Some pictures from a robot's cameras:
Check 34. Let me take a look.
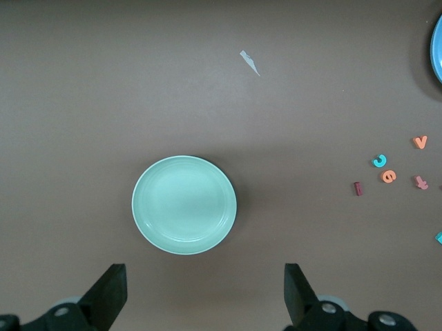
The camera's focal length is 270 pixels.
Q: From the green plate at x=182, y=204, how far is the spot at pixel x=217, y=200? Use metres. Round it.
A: The green plate at x=182, y=204 and the spot at pixel x=217, y=200 are 0.07 metres apart.
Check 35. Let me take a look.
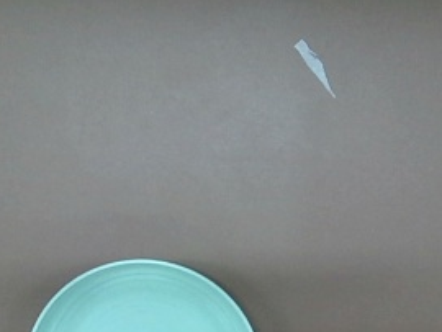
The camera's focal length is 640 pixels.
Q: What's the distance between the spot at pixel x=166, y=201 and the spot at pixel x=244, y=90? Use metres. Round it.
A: The Euclidean distance from the spot at pixel x=166, y=201 to the spot at pixel x=244, y=90 measures 0.11 metres.
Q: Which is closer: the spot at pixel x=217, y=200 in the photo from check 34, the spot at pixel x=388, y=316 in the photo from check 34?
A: Out of the spot at pixel x=217, y=200 in the photo from check 34 and the spot at pixel x=388, y=316 in the photo from check 34, closest to the camera is the spot at pixel x=388, y=316 in the photo from check 34.
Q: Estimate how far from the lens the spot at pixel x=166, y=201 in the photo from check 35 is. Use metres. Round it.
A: The camera is separated from the spot at pixel x=166, y=201 in the photo from check 35 by 0.53 metres.
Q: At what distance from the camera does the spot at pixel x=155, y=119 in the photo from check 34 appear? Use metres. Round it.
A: The photo places the spot at pixel x=155, y=119 in the photo from check 34 at a depth of 0.50 metres.
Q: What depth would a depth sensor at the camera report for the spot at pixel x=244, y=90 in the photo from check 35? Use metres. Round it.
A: Relative to the camera, the spot at pixel x=244, y=90 in the photo from check 35 sits at a depth of 0.54 metres.
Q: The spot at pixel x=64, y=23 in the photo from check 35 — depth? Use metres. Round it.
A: The range from the camera to the spot at pixel x=64, y=23 in the photo from check 35 is 0.54 metres.
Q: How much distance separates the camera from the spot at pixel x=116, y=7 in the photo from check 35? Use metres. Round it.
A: From the lens, the spot at pixel x=116, y=7 in the photo from check 35 is about 0.54 metres away.
